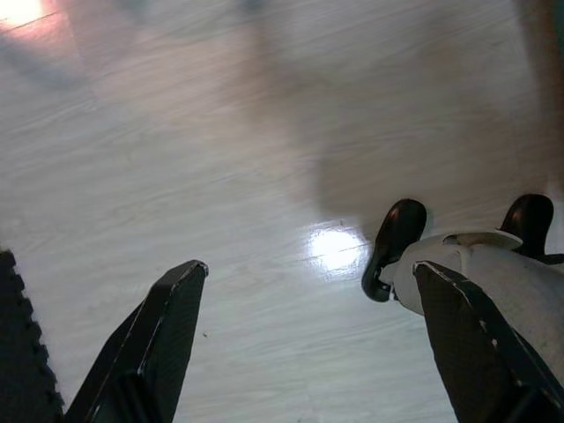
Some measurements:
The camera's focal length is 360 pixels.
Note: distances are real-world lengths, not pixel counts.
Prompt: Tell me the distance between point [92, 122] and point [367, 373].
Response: 692 mm.

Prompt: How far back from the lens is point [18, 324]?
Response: 723 mm.

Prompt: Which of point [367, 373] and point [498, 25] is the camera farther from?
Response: Point [367, 373].

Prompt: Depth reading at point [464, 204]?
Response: 610 mm.

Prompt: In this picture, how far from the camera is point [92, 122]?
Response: 659 mm.

